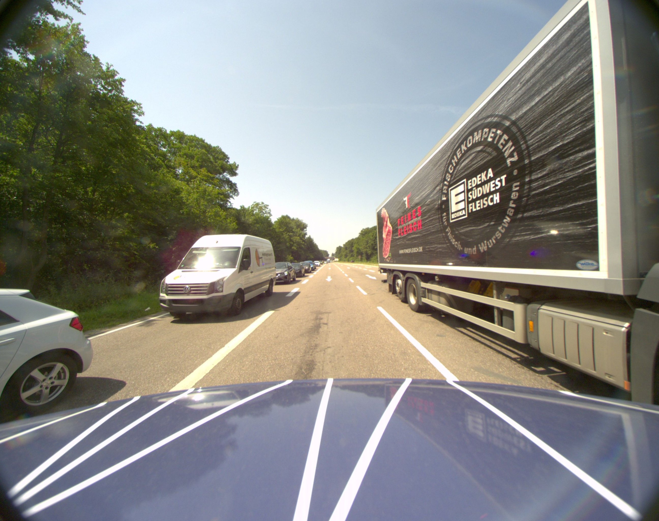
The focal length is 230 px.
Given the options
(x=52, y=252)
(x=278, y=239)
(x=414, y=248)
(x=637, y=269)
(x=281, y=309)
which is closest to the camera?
(x=637, y=269)

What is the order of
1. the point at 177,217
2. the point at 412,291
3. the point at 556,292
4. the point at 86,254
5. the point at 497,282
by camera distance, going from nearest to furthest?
1. the point at 556,292
2. the point at 497,282
3. the point at 412,291
4. the point at 86,254
5. the point at 177,217

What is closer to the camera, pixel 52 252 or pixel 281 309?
pixel 281 309

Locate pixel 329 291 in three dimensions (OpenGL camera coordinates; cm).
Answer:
(-6, -149, -1199)

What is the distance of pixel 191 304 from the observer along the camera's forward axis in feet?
19.4

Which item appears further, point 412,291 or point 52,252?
point 52,252

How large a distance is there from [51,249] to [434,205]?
62.8ft

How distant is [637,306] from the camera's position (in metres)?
1.74

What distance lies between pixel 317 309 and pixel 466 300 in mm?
4619

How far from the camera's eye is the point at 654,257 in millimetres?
1779

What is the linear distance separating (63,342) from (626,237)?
18.7ft

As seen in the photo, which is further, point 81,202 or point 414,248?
point 81,202

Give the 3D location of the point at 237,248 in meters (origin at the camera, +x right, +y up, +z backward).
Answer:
(-3.03, 0.48, -7.51)

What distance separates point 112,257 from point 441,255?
1720 cm

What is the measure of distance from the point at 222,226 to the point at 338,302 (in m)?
28.9

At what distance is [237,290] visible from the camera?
677cm

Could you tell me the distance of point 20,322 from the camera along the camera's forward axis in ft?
8.24

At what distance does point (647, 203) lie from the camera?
5.81 feet

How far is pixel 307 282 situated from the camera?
699 inches

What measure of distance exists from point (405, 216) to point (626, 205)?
4.71m

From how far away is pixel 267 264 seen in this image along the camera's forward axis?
10.1 metres

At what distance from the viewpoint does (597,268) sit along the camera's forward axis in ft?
6.63

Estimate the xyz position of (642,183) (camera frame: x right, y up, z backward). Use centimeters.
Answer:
(241, 62, -178)
